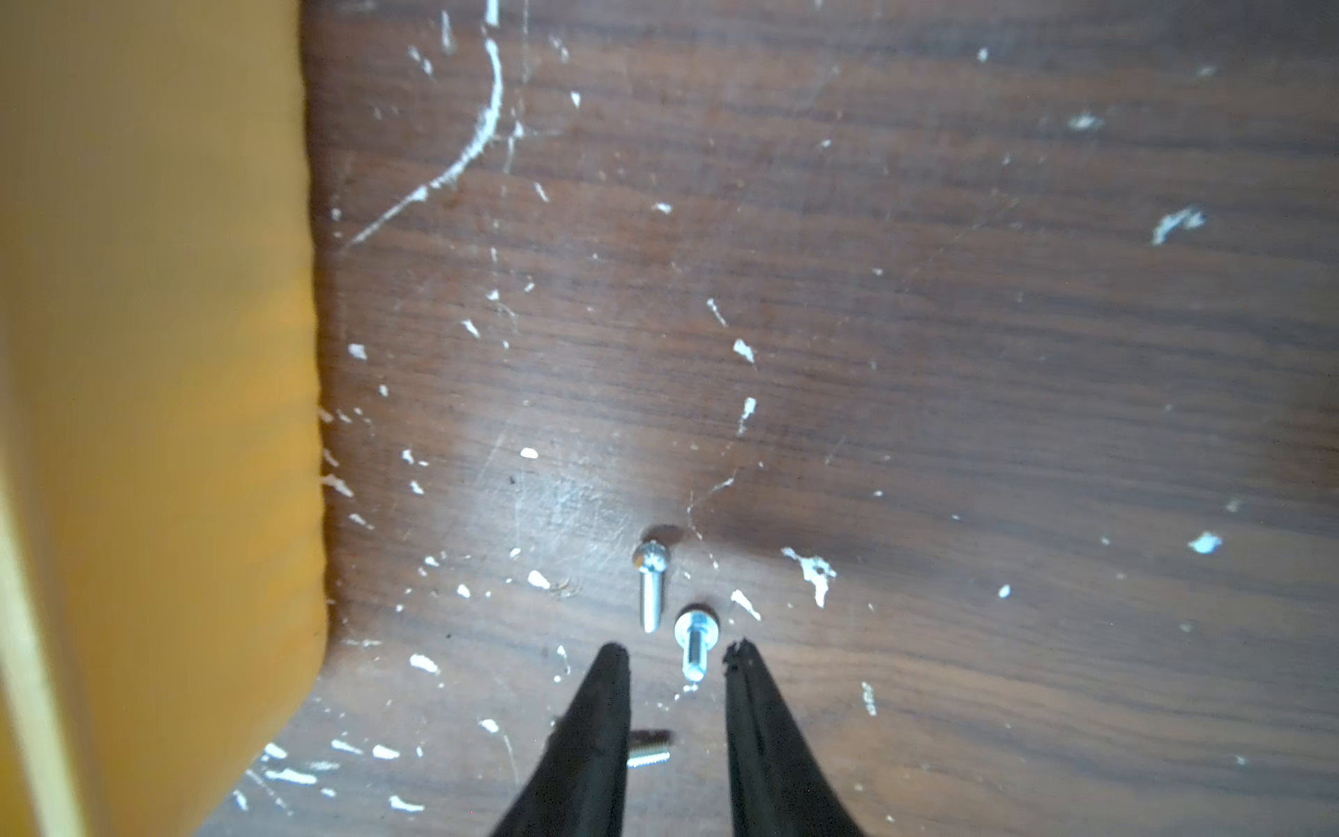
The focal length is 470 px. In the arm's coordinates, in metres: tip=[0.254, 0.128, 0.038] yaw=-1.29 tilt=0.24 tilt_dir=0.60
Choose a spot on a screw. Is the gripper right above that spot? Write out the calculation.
Screw: pixel (694, 629)
Going straight down, the gripper lands at: (680, 581)
Offset right in the picture ≈ 0.004 m
Offset up in the picture ≈ -0.012 m
Picture right, in the arm's axes = (cos(yaw), sin(yaw)) = (cos(-1.29), sin(-1.29)) = (0.277, -0.961)
Picture up, in the arm's axes = (-sin(yaw), cos(yaw)) = (0.961, 0.277)
Move = offset right × picture right + offset up × picture up = 0.004 × (0.277, -0.961) + (-0.012) × (0.961, 0.277) = (-0.010, -0.007) m
Goal = tip + move = (0.254, 0.128) + (-0.010, -0.007) = (0.244, 0.121) m
Length of the move = √((-0.010)² + (-0.007)²) = 0.012 m
Lined up (within 0.02 m)? 0.012 < 0.02, so yes
